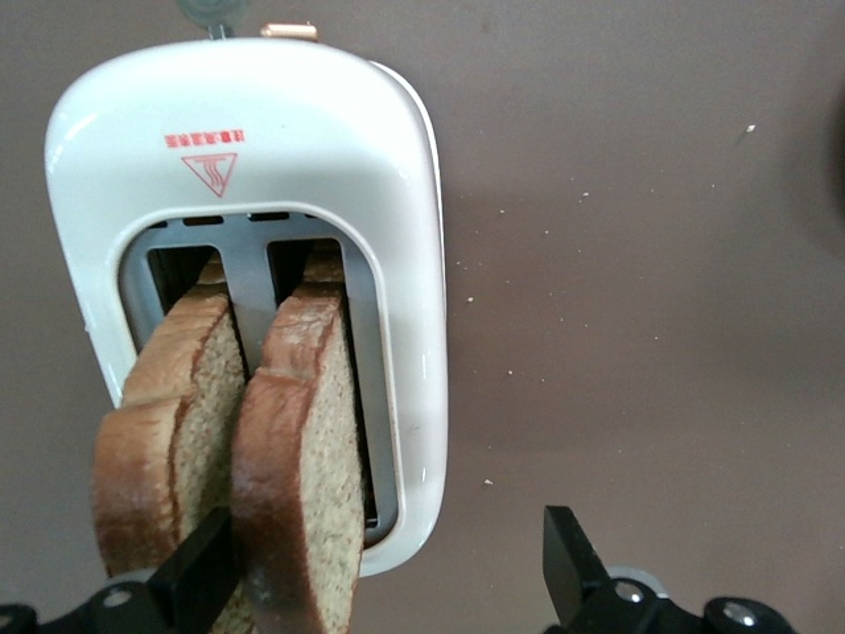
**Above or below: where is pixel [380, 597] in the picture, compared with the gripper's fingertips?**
below

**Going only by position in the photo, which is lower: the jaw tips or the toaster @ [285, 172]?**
the jaw tips

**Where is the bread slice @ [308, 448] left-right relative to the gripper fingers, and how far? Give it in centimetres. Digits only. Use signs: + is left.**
2.2

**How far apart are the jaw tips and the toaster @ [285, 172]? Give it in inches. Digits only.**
4.5

